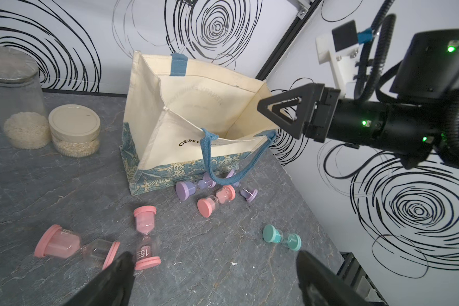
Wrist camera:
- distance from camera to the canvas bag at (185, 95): 0.409 m
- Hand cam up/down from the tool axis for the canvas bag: Up
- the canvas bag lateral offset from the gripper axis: Left 0.067 m
